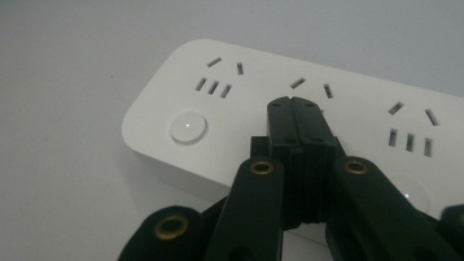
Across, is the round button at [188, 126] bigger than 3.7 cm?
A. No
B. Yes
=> A
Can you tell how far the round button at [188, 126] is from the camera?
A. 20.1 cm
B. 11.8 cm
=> B
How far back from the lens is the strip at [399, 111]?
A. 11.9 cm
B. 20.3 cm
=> A
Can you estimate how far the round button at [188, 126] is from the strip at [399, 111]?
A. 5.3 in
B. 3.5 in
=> B
